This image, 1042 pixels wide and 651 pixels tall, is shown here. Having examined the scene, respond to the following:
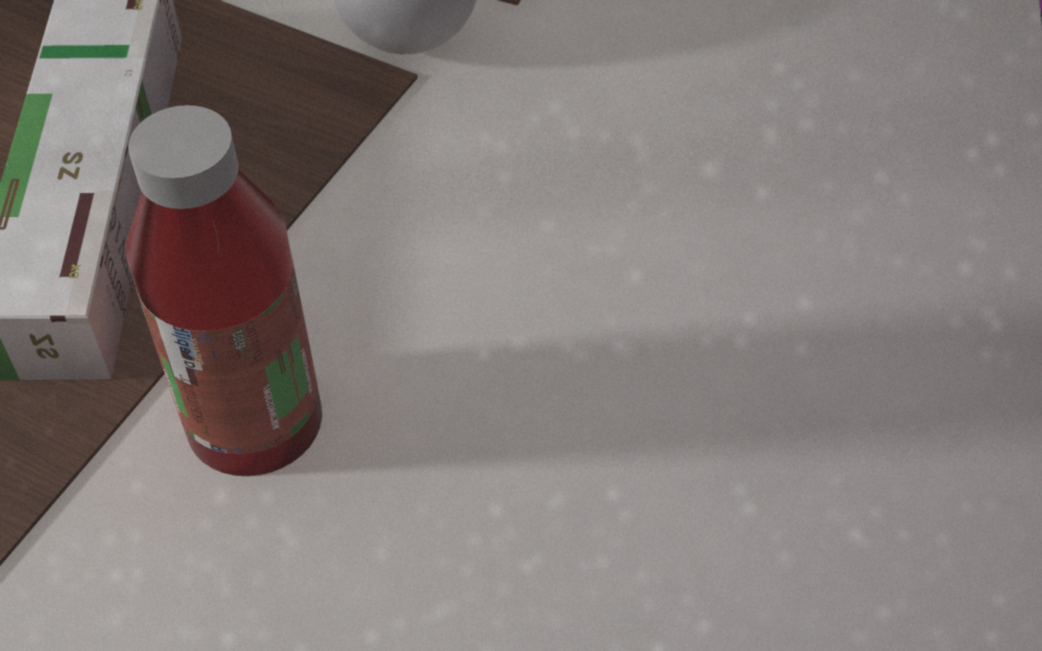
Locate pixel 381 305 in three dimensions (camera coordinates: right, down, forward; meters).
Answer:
(-0.055, -0.008, 0.575)

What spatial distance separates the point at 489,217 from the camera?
1.979 ft

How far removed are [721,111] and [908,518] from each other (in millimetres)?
212

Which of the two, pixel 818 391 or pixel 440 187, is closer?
pixel 818 391

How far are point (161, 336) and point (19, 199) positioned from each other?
4.88 inches

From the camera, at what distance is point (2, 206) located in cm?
55.3

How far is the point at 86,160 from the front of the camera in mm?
567

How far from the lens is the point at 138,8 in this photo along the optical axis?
2.043ft

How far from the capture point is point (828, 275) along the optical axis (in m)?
0.583

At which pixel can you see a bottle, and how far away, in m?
(221,296), 0.448 m

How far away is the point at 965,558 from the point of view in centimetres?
50.4

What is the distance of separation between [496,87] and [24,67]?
0.701 feet

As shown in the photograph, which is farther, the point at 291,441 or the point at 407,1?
the point at 407,1

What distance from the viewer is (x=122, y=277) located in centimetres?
56.6

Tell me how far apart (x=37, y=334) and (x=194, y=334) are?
0.325 ft

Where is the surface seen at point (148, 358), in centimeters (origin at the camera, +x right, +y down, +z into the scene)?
(-14.2, 1.3, 55.7)

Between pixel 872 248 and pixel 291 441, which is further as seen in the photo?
pixel 872 248

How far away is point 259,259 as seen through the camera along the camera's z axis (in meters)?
0.451
